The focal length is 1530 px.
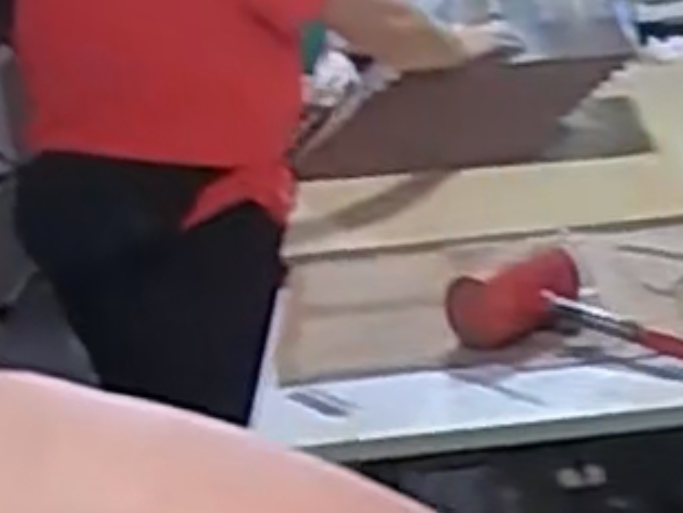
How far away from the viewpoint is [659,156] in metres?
2.197

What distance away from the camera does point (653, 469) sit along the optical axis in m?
1.726

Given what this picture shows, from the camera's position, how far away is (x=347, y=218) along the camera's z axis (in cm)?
217.7

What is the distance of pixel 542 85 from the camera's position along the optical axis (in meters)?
2.405

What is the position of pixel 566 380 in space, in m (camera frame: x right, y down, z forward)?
(0.206, 0.113, 1.387)

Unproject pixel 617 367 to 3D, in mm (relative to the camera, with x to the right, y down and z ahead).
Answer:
(254, 102, 1392)

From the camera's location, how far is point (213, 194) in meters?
2.183

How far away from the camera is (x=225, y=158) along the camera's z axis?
2152 millimetres

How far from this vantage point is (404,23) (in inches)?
84.16

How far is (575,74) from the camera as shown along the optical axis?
7.877 feet

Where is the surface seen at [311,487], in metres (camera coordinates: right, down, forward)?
(-0.006, 0.046, 0.312)

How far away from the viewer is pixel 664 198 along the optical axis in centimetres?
206.5
